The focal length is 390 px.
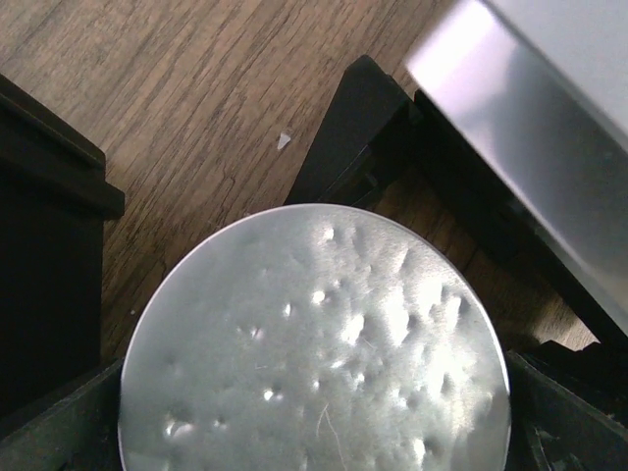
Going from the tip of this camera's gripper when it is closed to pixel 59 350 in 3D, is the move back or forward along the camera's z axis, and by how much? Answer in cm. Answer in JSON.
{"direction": "forward", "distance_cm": 2.6}

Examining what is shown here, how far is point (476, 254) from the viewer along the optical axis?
15.4 cm

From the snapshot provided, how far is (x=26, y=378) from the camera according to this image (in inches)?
4.08

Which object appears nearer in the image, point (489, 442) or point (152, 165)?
point (489, 442)

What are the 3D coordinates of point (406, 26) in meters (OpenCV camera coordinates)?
(0.041, -0.098, 0.176)

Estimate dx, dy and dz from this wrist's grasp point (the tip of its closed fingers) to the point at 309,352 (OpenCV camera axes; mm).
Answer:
(-2, -11, -14)

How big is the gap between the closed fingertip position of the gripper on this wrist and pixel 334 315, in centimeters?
2.2

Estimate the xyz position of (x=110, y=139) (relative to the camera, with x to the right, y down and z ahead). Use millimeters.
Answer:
(-91, -44, 168)

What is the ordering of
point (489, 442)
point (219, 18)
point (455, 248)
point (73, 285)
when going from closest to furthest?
point (489, 442) < point (73, 285) < point (455, 248) < point (219, 18)

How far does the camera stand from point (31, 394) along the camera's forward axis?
0.105 meters

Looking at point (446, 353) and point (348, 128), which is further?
point (348, 128)

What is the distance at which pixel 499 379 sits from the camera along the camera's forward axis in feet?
0.264

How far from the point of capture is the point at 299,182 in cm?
11.2

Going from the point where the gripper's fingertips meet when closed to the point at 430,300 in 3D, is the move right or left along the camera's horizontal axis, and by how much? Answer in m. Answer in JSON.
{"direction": "right", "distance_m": 0.024}

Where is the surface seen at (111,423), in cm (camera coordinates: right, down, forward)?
(-4.7, 4.2, 8.6)

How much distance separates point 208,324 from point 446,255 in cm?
10.5

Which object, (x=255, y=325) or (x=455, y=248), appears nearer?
(x=255, y=325)

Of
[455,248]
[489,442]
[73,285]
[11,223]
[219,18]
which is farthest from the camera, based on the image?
[219,18]

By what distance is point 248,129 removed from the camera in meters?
0.167

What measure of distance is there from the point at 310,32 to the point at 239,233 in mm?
130

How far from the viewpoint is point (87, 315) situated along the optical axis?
0.141 m

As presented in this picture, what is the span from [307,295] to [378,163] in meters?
0.054

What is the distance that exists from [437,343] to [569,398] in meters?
0.026

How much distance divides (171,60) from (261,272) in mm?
138

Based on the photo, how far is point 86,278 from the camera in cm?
14.1

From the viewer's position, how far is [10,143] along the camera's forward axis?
0.097m

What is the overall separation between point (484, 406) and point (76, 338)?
0.423 ft
